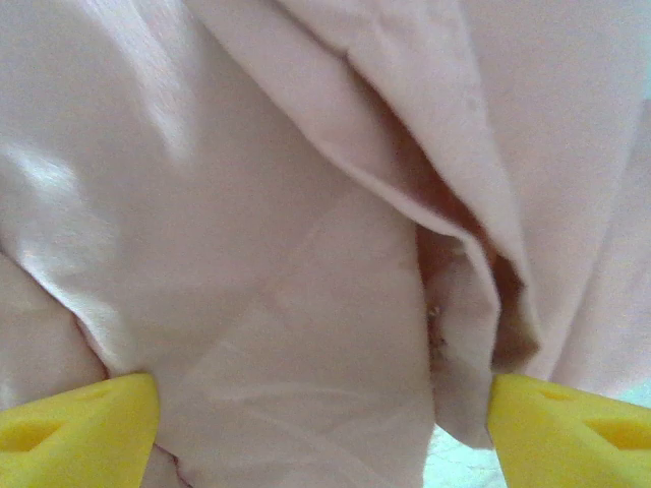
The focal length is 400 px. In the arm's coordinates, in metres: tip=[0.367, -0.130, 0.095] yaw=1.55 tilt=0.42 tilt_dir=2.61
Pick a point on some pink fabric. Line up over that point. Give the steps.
Pink fabric: at (249, 187)
Where the gripper would land: (320, 391)
Error right in the picture ≈ -0.016 m
Error up in the picture ≈ 0.048 m
Picture right, in the arm's axes = (cos(yaw), sin(yaw)) = (cos(1.55), sin(1.55)) = (0.021, 1.000)
Picture up, in the arm's axes = (-sin(yaw), cos(yaw)) = (-1.000, 0.021)
Move = error right · picture right + error up · picture up = -0.016 · (0.021, 1.000) + 0.048 · (-1.000, 0.021) = (-0.048, -0.015) m
Target = tip + move = (0.367, -0.130) + (-0.048, -0.015) = (0.319, -0.145) m
Distance to move = √((-0.048)² + (-0.015)²) = 0.050 m
Lined up already (within 0.02 m)? 0.050 ≥ 0.02, so no
